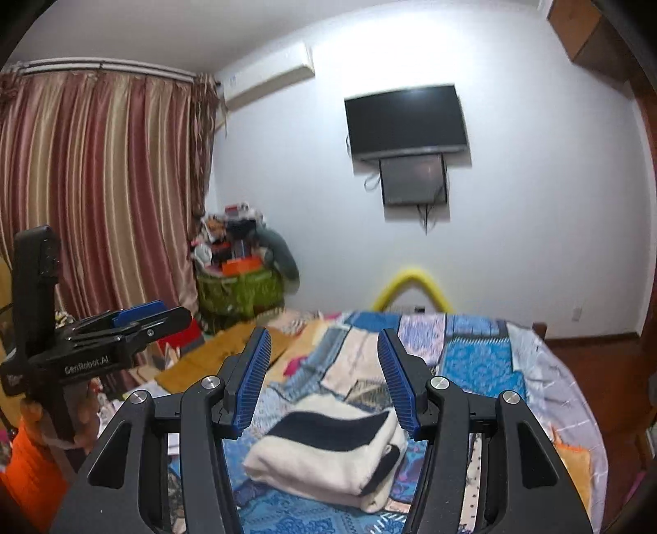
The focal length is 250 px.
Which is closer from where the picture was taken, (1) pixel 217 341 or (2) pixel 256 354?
(2) pixel 256 354

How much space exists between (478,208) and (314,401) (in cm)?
139.5

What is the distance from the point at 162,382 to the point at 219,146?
2093 mm

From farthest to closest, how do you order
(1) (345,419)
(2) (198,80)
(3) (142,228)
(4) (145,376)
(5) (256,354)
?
1. (2) (198,80)
2. (3) (142,228)
3. (4) (145,376)
4. (1) (345,419)
5. (5) (256,354)

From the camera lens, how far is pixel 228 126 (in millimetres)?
1933

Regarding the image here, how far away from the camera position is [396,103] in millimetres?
1247

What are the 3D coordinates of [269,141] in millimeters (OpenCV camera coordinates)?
(-410, -1043, 1789)

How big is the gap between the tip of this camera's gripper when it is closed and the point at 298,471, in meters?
0.267

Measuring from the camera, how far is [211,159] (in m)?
2.038

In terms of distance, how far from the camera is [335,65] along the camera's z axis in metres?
1.387

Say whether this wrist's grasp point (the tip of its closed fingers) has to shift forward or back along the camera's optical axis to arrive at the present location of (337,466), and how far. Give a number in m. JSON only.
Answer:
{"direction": "forward", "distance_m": 0.127}

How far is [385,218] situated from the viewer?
1561mm

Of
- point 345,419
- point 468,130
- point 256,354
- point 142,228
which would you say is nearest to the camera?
point 256,354

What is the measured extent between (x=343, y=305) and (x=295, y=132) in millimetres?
1340

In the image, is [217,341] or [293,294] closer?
[217,341]

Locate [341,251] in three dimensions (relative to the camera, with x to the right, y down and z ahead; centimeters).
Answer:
(14.2, -15.2, 175.6)

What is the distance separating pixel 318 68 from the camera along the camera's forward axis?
1.444 m

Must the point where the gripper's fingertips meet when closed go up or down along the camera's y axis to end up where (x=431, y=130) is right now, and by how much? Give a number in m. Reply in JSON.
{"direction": "up", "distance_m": 0.865}

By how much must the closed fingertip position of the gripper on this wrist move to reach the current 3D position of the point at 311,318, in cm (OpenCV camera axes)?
(-4.7, 18.4, 107.7)

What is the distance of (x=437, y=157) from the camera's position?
1242 millimetres

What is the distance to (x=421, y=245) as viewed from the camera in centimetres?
149.6

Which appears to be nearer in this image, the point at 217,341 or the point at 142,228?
the point at 217,341

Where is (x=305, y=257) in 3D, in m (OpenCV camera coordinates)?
(-0.114, -0.114, 1.897)

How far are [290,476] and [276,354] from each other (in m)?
0.632

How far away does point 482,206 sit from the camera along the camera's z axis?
1.258 meters

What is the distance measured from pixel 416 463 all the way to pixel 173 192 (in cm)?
216.8

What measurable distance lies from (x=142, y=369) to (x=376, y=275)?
5.055 feet
